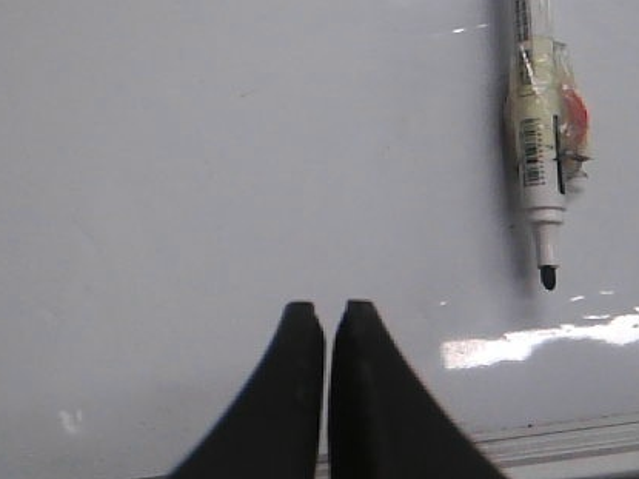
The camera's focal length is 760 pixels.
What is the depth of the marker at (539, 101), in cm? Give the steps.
Physical size ~ 1.9 cm
Opposite edges: (508, 103), (564, 101)
Size in pixels = sqrt((564 - 508)**2 + (103 - 101)**2) = 56 px
Depth = focal length * physical size / size in pixels = 760 * 1.9 / 56 = 25.8 cm
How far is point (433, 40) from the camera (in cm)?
29.8
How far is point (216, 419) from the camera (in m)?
0.260
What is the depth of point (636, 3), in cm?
29.7
